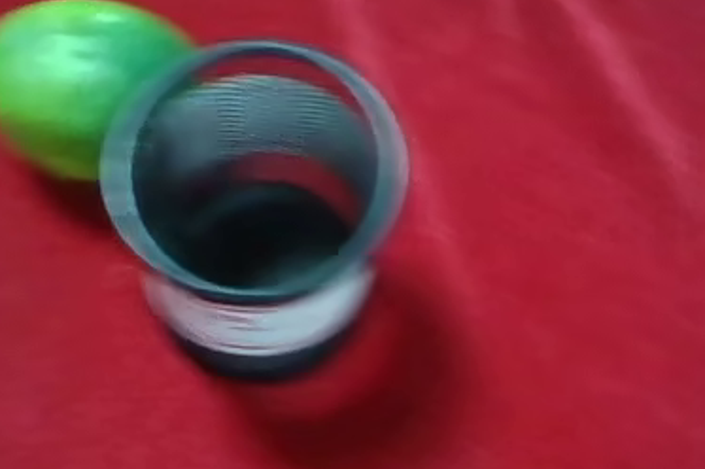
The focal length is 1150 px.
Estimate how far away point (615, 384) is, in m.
0.437
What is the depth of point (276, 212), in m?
0.440
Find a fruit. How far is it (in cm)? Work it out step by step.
Position in the image: (55, 67)
Endpoints: (9, 143), (113, 2)
Size in pixels = √((113 - 9)² + (143 - 2)²) = 175 px
Actual size ≈ 6.3 cm
Depth = focal length × actual size / size in pixels = 1150 × 6.3 / 175 = 41.4 cm
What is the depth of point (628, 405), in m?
0.435
